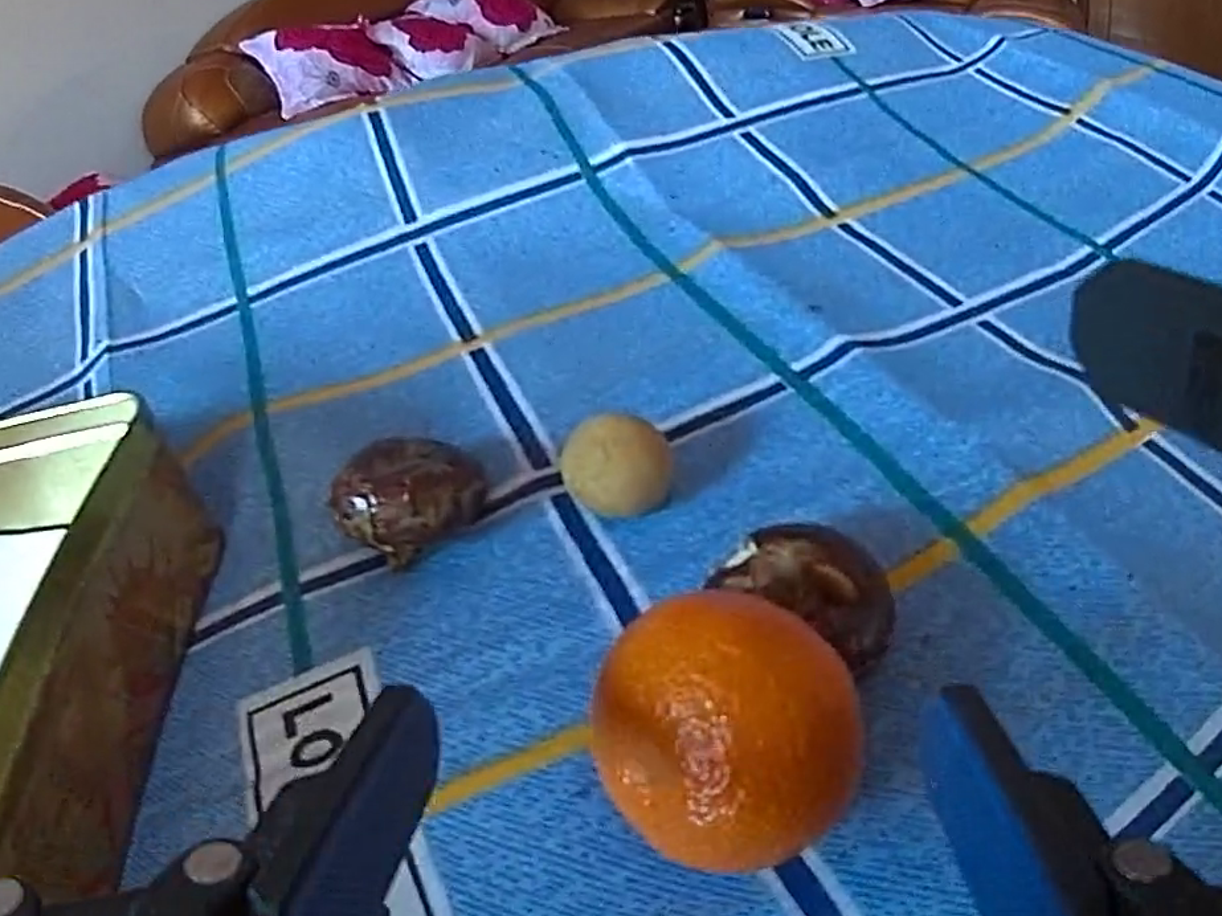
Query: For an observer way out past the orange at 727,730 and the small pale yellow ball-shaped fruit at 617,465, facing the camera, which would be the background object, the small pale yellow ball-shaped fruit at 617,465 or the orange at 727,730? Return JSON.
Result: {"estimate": "the orange"}
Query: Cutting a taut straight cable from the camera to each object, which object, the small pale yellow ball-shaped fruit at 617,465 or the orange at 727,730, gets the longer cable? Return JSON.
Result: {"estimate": "the small pale yellow ball-shaped fruit"}
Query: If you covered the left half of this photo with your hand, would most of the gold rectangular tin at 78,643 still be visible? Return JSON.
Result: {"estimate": "no"}
